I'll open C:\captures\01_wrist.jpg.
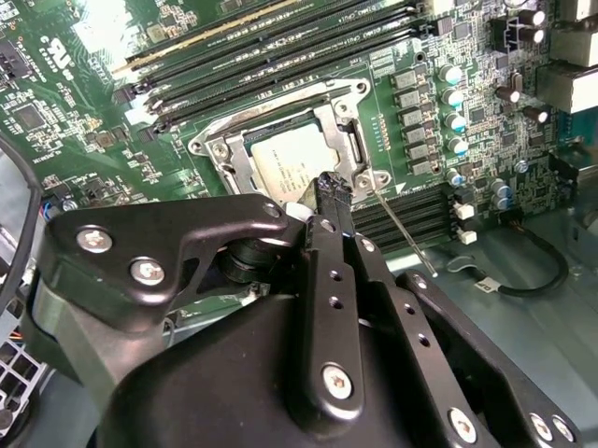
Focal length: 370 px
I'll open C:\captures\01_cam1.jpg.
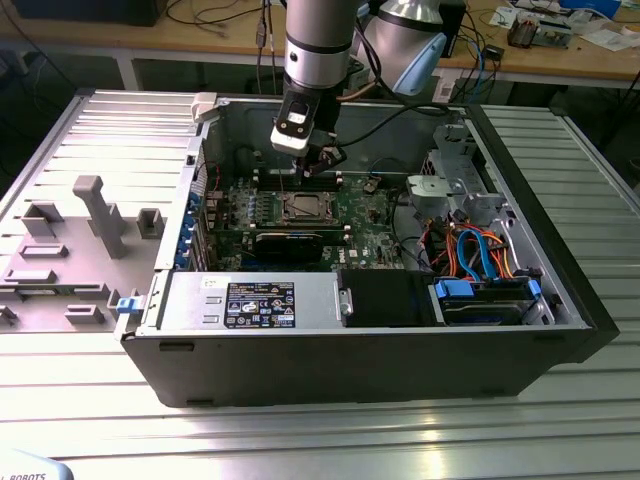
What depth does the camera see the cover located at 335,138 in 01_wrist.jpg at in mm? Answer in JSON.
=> {"answer_mm": 199}
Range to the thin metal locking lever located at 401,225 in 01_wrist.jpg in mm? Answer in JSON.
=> {"answer_mm": 222}
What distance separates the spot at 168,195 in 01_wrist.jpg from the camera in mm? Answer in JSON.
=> {"answer_mm": 220}
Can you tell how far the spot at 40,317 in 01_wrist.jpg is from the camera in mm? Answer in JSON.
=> {"answer_mm": 75}
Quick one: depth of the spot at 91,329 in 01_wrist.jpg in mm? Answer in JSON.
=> {"answer_mm": 68}
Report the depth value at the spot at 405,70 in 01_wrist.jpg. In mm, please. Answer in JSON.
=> {"answer_mm": 187}
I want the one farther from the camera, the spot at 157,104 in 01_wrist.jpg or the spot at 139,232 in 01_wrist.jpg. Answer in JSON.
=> {"answer": "spot at 157,104 in 01_wrist.jpg"}
